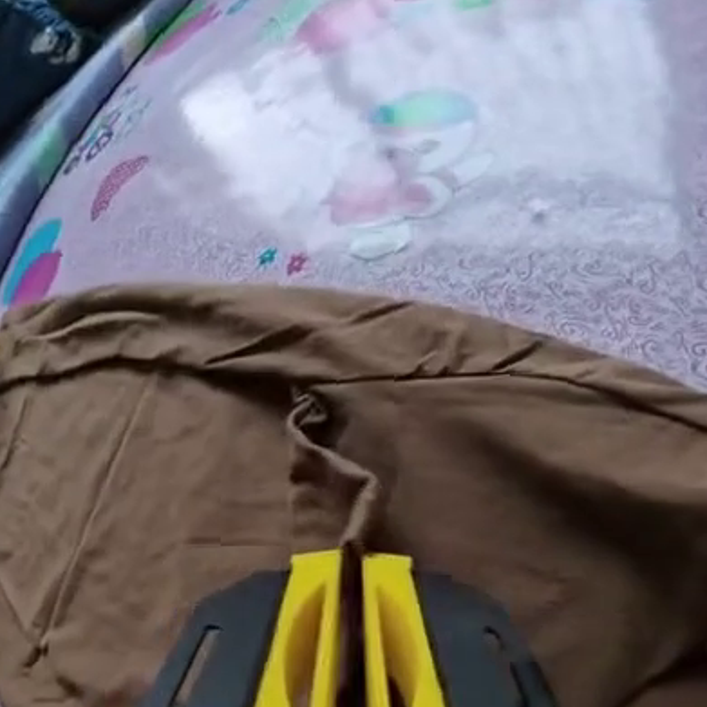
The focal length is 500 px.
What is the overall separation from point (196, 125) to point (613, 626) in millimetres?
623

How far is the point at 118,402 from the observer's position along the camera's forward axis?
37.9 cm

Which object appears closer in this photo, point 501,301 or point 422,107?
point 501,301

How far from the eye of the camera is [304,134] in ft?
1.430

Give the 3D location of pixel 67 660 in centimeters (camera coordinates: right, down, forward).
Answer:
(-20.9, 19.9, 27.8)

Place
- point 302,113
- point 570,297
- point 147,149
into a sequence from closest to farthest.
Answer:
1. point 570,297
2. point 302,113
3. point 147,149

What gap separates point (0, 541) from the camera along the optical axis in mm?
395

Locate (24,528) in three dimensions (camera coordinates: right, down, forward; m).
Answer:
(-0.297, 0.132, 0.381)

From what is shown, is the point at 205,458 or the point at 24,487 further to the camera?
the point at 24,487

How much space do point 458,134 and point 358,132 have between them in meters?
0.086

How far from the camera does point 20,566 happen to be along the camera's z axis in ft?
1.176

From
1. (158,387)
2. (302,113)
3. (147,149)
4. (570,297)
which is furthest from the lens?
(147,149)

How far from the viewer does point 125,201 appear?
0.584m

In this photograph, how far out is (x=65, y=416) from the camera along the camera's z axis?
42.1cm

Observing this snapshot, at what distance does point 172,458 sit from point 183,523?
4.9 cm

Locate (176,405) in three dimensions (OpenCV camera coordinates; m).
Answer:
(-0.121, 0.031, 0.340)

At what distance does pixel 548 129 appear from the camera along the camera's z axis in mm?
308

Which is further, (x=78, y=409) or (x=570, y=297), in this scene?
(x=78, y=409)

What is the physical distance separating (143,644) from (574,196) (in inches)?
14.27

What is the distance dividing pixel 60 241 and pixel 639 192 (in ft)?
2.262

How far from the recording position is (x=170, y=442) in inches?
12.88

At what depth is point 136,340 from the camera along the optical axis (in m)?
0.391

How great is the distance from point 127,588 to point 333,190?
0.308 m
